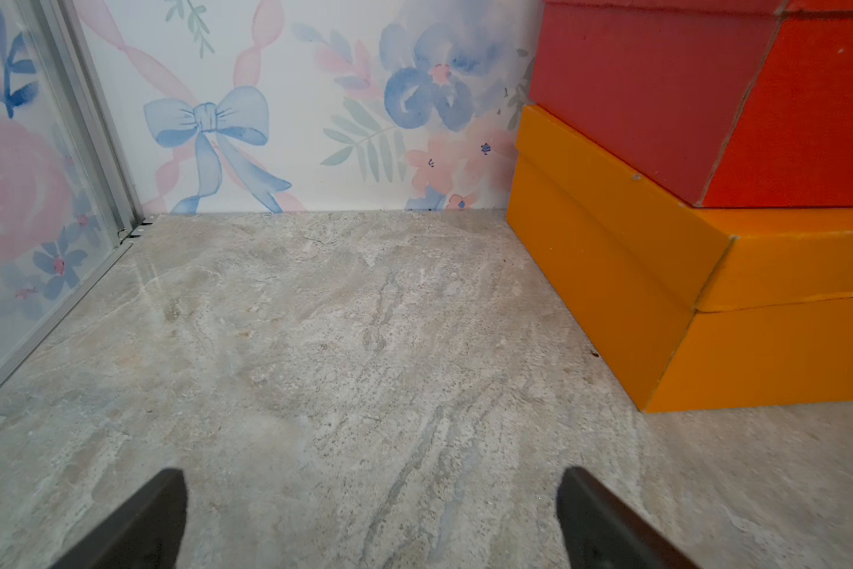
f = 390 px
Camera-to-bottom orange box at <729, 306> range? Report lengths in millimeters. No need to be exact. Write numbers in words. one hundred ninety-three millimetres
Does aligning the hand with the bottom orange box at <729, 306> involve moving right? yes
